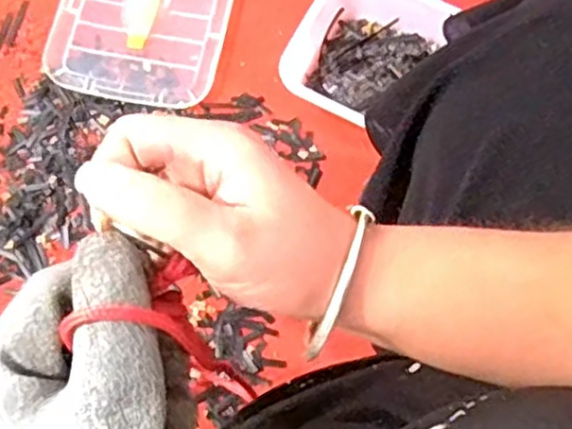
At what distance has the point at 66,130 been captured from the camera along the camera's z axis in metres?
0.936

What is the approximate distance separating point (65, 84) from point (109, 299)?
0.786 metres

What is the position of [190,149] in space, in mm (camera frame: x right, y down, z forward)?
(-37, -25, 264)

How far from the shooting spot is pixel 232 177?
0.851ft

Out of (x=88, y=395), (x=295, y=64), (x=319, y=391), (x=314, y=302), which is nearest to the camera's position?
(x=88, y=395)

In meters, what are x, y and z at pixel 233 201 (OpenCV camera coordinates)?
(-0.020, -0.005, 0.259)

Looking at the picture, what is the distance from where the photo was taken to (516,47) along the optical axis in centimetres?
47.2

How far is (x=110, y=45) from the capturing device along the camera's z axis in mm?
978

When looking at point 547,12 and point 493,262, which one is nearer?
point 493,262

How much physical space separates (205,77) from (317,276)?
2.456ft

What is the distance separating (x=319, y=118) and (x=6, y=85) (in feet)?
1.465

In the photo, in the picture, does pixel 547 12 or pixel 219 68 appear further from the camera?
pixel 219 68

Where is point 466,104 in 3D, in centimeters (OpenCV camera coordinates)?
(12.2, -7.6, 48.7)

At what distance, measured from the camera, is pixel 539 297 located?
286 millimetres

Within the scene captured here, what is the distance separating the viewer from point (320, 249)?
261 mm

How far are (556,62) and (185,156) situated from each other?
29.2 cm

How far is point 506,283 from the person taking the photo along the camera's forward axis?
284 millimetres

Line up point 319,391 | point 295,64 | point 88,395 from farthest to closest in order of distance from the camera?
point 295,64, point 319,391, point 88,395

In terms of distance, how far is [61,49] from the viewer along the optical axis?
97.1cm

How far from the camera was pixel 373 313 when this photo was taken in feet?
0.916

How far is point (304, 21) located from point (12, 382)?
0.806 m

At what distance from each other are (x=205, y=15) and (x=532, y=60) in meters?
0.633

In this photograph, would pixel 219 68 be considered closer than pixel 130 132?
No
